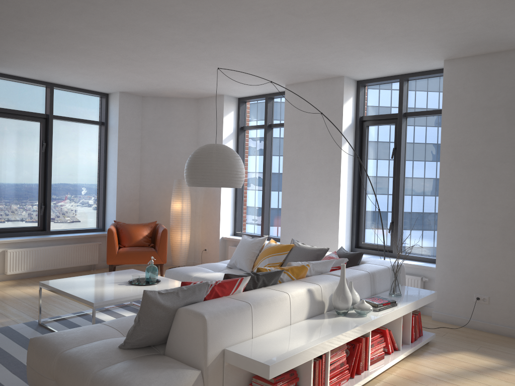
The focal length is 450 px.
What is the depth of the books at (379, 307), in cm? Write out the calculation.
Edge pixels: (366, 302), (395, 302)
Physical size ≈ 25.0 cm
Apparent size = 395 - 366 = 29 px
Distance from the camera = focal length · physical size / apparent size = 450 · 25.0 / 29 = 387.9 cm
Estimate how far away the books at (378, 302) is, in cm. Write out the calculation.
Edge pixels: (365, 301), (396, 301)
Physical size ≈ 26.0 cm
Apparent size = 396 - 365 = 31 px
Distance from the camera = focal length · physical size / apparent size = 450 · 26.0 / 31 = 377.4 cm
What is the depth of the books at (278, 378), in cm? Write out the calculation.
Edge pixels: (253, 378), (296, 371)
Physical size ≈ 28.2 cm
Apparent size = √((296 - 253)² + (378 - 371)²) = 44 px
Distance from the camera = focal length · physical size / apparent size = 450 · 28.2 / 44 = 288.4 cm
